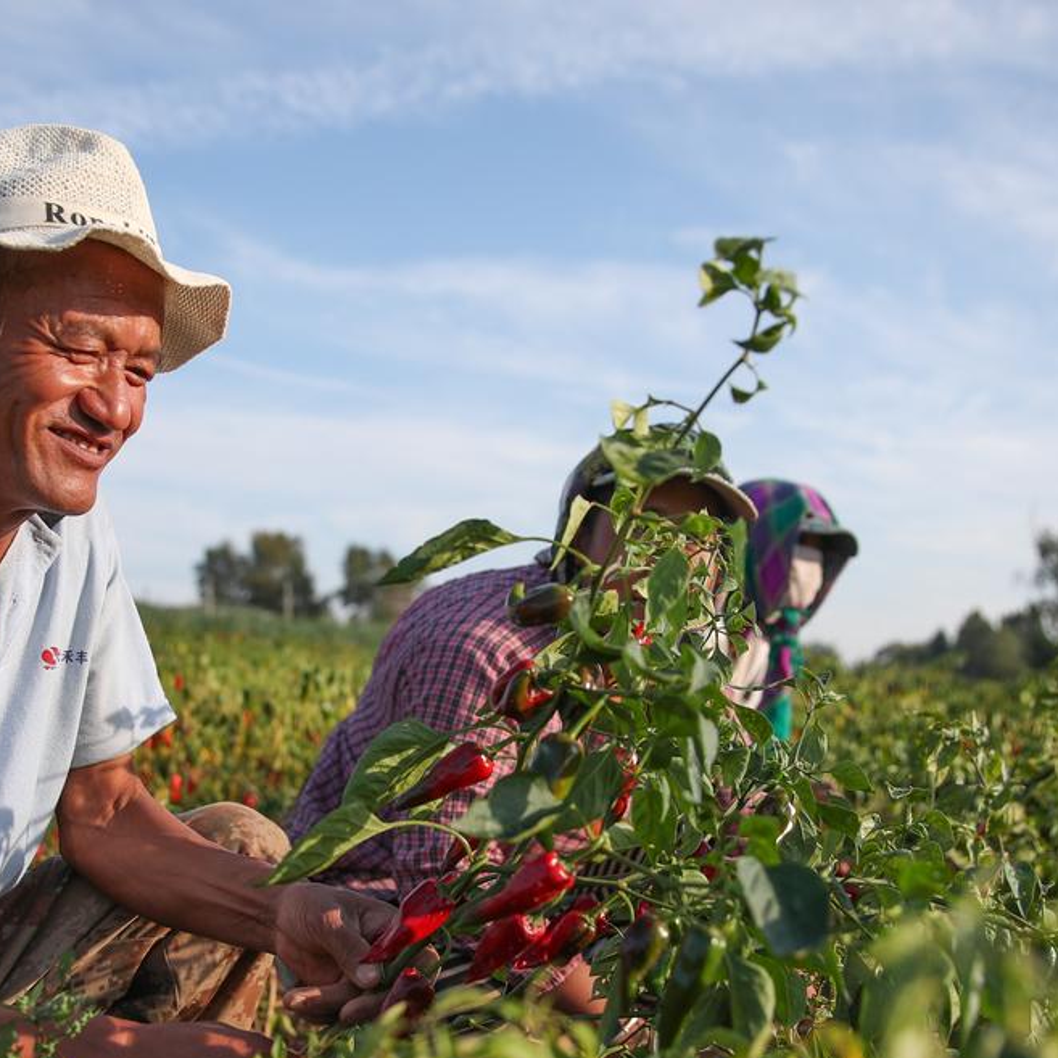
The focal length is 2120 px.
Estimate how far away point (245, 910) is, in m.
1.56
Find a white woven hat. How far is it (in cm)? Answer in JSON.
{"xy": [50, 218], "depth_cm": 146.0}
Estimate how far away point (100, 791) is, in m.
1.65
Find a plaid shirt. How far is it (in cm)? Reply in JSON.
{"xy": [435, 696], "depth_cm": 172.0}
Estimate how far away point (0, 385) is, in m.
1.45
